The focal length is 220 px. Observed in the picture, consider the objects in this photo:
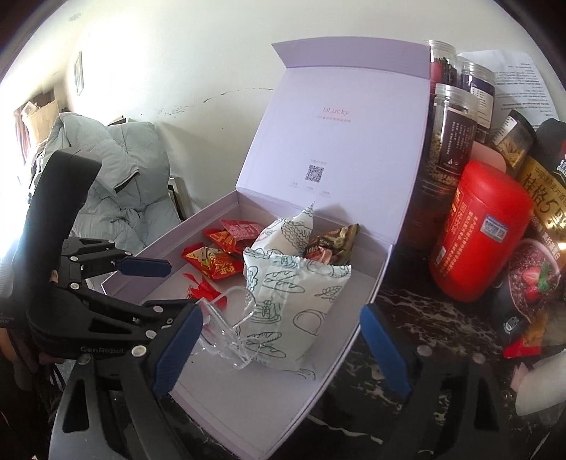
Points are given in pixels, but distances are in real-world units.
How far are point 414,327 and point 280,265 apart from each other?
0.532 ft

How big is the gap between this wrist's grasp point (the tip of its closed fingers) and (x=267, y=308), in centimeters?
2.1

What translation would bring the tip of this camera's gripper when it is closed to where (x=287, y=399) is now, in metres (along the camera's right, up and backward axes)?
(0.004, -0.092, -0.018)

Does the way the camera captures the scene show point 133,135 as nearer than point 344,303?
No

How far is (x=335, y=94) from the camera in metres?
0.230

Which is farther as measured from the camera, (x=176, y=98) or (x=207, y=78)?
(x=176, y=98)

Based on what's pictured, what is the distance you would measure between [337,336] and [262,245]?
0.111m

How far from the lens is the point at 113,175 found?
0.492 m

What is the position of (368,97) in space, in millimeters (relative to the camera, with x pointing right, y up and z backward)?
(109, 183, -209)

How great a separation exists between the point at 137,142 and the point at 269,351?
0.809 meters

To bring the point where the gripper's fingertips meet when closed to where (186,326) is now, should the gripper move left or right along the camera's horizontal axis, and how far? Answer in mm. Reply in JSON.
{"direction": "left", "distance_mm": 46}

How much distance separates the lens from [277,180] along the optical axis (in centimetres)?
26.8

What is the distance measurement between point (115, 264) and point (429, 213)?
343 mm

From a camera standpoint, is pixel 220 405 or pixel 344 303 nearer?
pixel 220 405

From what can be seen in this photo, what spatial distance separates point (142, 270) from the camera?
178 mm

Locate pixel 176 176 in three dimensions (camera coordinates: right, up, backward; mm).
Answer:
(-414, 270, -761)

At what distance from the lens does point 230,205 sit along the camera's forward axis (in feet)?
0.992

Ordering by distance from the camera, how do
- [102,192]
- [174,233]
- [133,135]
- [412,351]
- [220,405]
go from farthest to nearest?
[133,135], [102,192], [174,233], [220,405], [412,351]

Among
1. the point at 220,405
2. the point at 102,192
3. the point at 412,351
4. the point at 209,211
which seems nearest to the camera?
the point at 412,351

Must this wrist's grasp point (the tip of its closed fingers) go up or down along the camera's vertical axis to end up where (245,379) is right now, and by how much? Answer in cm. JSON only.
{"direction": "down", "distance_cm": 8.1}

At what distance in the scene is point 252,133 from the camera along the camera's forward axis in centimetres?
48.6

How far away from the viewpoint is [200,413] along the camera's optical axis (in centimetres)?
13.2

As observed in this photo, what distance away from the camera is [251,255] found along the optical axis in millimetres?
173

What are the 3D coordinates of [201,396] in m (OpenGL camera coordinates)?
(-0.070, -0.133, -0.148)

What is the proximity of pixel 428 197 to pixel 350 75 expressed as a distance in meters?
0.194

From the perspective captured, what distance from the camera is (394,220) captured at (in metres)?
0.200

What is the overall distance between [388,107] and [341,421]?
12.78 inches
